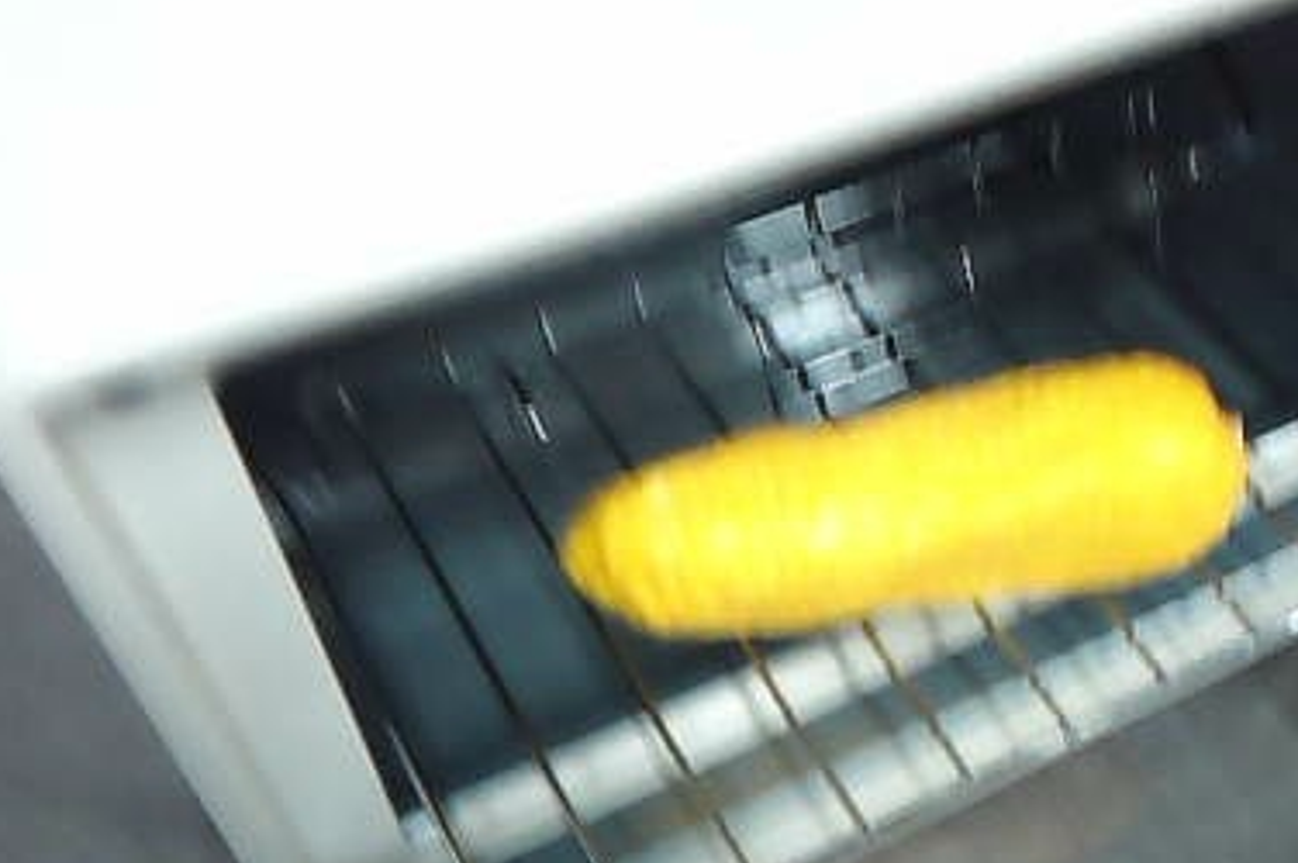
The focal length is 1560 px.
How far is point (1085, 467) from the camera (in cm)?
29.6
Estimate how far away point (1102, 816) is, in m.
0.390
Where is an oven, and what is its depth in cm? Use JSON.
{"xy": [367, 191], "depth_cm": 20.5}
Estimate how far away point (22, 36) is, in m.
0.223
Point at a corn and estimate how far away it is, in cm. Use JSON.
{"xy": [1078, 471], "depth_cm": 29.5}
